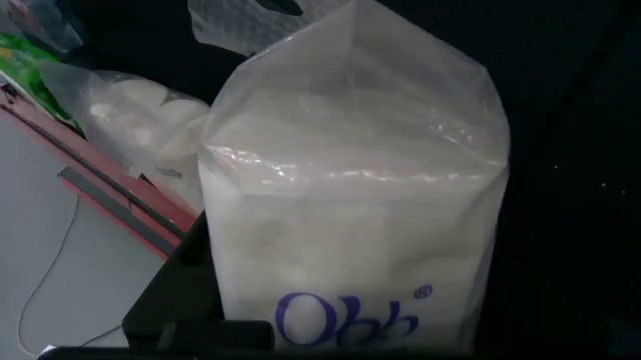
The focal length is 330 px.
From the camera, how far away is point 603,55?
308 mm

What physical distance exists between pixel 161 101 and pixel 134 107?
0.093 feet

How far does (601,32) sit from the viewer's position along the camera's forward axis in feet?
0.984

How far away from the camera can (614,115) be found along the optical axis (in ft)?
1.063

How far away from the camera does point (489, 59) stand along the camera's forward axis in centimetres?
36.0

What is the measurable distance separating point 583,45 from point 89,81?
48.6 cm

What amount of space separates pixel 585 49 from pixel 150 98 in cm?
42.2

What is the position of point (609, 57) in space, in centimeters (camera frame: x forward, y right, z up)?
(30.7, 26.8, 11.1)

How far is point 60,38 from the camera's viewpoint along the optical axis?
0.694m

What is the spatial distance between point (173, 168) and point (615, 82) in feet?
1.414

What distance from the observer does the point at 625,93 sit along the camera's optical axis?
31.6cm

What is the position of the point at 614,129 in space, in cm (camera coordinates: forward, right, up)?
(32.7, 29.1, 4.8)

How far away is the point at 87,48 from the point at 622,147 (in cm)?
92.0

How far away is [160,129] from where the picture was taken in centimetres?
31.9

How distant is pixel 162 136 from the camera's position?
1.039 feet

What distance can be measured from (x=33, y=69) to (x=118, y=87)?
0.268 metres

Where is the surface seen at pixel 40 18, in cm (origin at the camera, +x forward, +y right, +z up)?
(66.4, -55.9, 31.9)

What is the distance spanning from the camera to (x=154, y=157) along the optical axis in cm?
32.9
